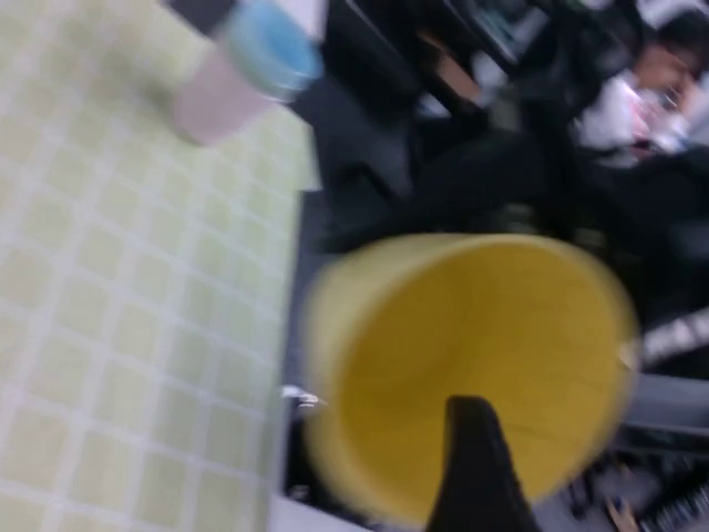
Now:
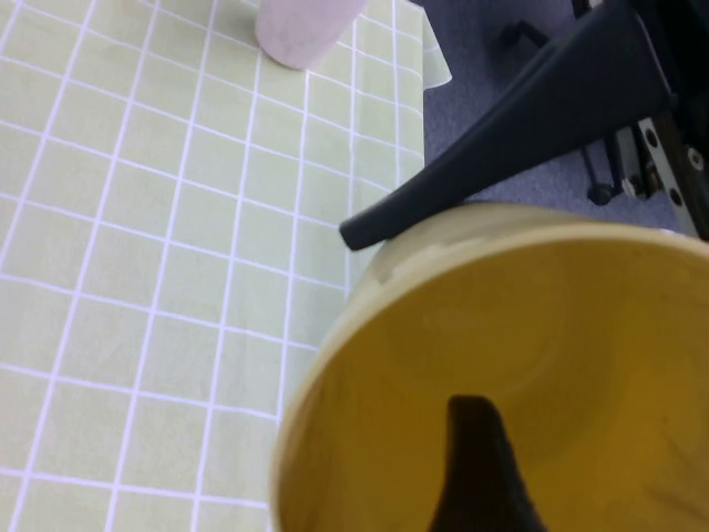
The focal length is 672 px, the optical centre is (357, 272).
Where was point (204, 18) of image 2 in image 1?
[125, 83]
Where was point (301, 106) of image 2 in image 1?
[199, 175]
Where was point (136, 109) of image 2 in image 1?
[56, 143]
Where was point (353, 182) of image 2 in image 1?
[233, 246]
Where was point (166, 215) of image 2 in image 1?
[69, 238]
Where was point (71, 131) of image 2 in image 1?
out of view
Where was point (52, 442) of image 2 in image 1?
out of view
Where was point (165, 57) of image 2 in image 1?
[87, 106]
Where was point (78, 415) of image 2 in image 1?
out of view
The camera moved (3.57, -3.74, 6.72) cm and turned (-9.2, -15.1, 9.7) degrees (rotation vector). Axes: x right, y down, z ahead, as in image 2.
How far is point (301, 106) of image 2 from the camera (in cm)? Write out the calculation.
Same point in image 1: (199, 175)
Lens distortion: small
Corrected for the turn = (199, 175) rotated by (9.2, 15.1, -9.7) degrees = (353, 79)
Shift in x = 353 - 301 = 52 px
Pixels from centre = 353 - 357 = -4 px
Depth = (focal length * move right - pixels from centre * move ahead) / shift = (672 * 3.57 - (-4) * 6.72) / 52 = (2399.04 - (-26.88)) / 52 = 2425.92 / 52 = 46.7 cm
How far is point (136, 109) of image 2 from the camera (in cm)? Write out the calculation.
Same point in image 1: (56, 143)
Lens distortion: small
Corrected for the turn = (56, 143) rotated by (9.2, 15.1, -9.7) degrees = (218, 79)
Shift in x = 218 - 136 = 82 px
Pixels from centre = 218 - 357 = -139 px
Depth = (focal length * move right - pixels from centre * move ahead) / shift = (672 * 3.57 - (-139) * 6.72) / 82 = (2399.04 - (-934.08)) / 82 = 3333.12 / 82 = 40.6 cm
